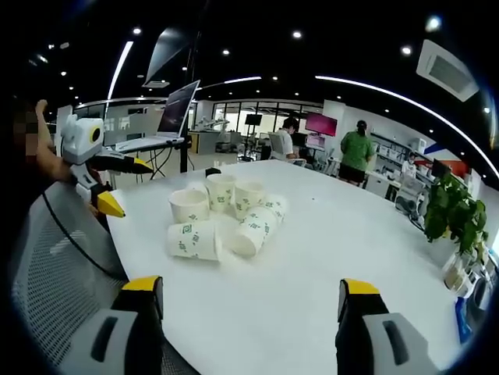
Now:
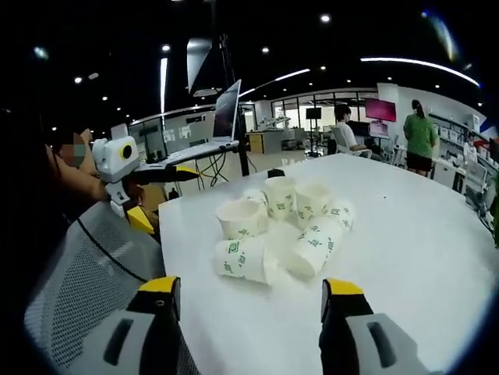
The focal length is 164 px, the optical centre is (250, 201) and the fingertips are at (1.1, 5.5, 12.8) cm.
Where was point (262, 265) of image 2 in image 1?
[214, 243]
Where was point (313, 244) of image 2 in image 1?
[253, 227]
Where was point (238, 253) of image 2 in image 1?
[191, 233]
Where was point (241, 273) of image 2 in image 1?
[194, 252]
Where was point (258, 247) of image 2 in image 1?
[209, 228]
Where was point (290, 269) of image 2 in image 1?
[234, 249]
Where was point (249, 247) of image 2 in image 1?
[201, 228]
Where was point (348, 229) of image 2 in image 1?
[280, 218]
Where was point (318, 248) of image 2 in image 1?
[257, 231]
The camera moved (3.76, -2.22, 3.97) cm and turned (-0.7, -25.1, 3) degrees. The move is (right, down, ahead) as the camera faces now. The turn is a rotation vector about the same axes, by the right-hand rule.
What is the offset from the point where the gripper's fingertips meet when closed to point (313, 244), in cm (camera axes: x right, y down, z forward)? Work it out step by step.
Match in image 1: (253, 227)
Lens distortion: too large to triangulate
Depth by eye ≈ 20.8 cm
Right of the camera ≈ 8.7 cm
Down from the camera ≈ 5.9 cm
Offset = (right, down, depth) − fingertips = (8.7, 5.9, 20.8) − (1.1, 5.5, 12.8) = (7.6, 0.4, 8.0) cm
Between the fingers? no
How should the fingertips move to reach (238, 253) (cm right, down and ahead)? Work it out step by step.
Match in image 1: (191, 233)
Lens distortion: too large to triangulate
Depth by eye ≈ 21.0 cm
Right of the camera ≈ -1.6 cm
Down from the camera ≈ 6.9 cm
Offset = (right, down, depth) − fingertips = (-1.6, 6.9, 21.0) − (1.1, 5.5, 12.8) = (-2.7, 1.4, 8.2) cm
Between the fingers? no
